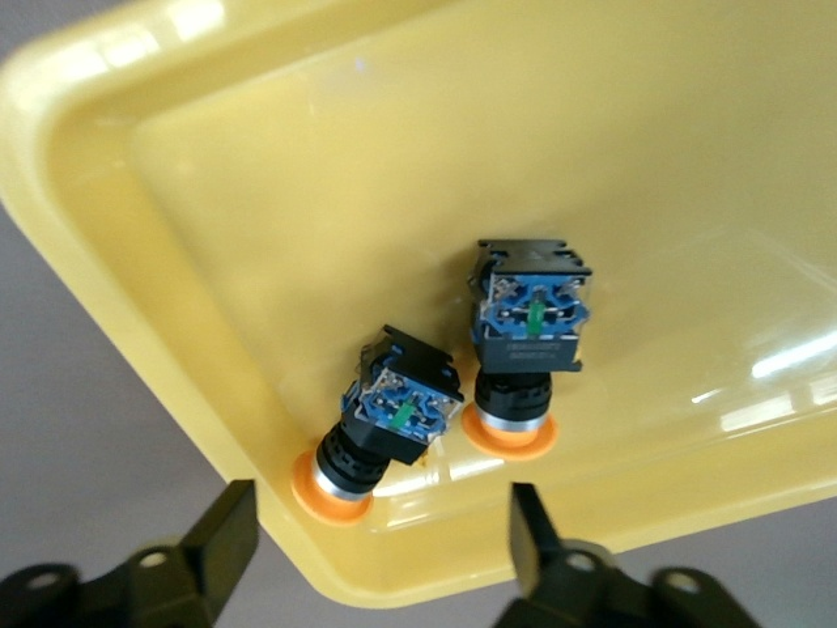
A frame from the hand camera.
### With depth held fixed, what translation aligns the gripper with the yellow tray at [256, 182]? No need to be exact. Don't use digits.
Left four centimetres; up ten centimetres

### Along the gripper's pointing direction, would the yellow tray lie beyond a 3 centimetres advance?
No

